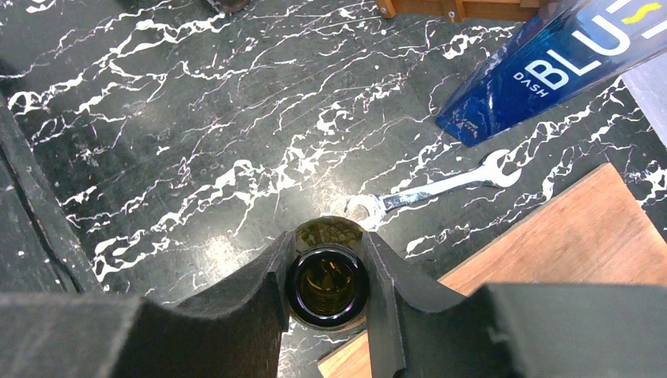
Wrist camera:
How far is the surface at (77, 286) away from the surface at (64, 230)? 6.7 centimeters.
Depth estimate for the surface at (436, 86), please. 43.7 centimeters.
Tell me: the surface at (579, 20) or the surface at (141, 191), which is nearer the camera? The surface at (579, 20).
